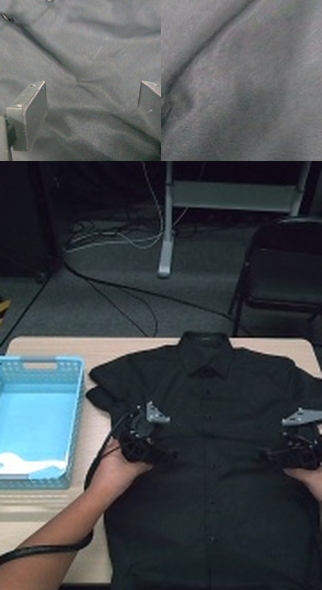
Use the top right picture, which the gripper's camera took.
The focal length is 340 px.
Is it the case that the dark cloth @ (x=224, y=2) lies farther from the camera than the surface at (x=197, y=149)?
Yes

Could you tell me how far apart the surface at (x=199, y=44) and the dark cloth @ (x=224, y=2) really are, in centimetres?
2.4

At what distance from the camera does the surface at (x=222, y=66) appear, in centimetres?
13.6

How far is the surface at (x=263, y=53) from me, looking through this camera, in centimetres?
14.0

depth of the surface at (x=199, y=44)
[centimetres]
13.9

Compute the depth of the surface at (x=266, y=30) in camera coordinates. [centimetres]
14.5

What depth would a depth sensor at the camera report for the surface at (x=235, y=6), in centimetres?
14.7

